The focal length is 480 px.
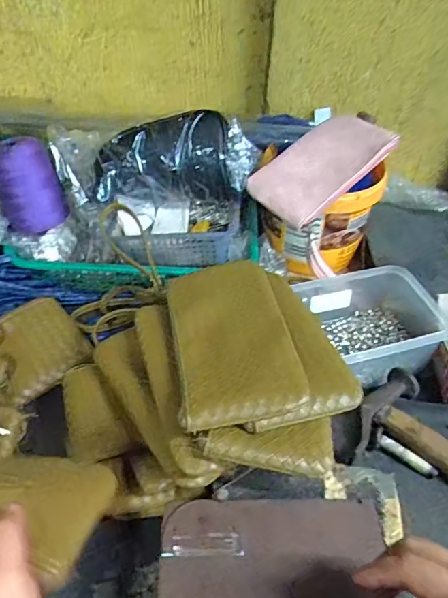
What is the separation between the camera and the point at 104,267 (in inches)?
26.30

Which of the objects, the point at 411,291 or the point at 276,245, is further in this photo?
the point at 276,245

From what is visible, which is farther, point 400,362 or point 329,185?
point 329,185

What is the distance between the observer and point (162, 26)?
28.71 inches

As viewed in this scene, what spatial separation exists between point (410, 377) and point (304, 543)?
235 mm

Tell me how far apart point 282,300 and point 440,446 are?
0.708 feet

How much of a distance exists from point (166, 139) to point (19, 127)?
0.402 m

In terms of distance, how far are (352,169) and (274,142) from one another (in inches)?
5.62

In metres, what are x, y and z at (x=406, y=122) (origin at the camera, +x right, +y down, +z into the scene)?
(0.293, -0.283, 0.766)

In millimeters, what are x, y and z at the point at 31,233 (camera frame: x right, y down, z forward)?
(-261, -88, 646)

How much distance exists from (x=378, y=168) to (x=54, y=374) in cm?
52.3

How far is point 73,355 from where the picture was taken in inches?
22.95

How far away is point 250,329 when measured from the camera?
471mm

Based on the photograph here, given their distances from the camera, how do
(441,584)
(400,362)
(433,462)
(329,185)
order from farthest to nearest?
(329,185) → (400,362) → (433,462) → (441,584)

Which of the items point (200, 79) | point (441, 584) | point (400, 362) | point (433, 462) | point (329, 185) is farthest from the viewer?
point (200, 79)

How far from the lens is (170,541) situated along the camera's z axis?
14.85 inches

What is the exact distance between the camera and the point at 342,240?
0.705 meters

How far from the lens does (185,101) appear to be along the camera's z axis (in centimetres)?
80.1

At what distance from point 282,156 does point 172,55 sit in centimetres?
26.6

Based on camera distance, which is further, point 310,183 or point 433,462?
point 310,183

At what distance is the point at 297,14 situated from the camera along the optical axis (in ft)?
2.210

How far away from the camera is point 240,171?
2.059ft

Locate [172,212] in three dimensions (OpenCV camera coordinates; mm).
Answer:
(-73, -123, 679)
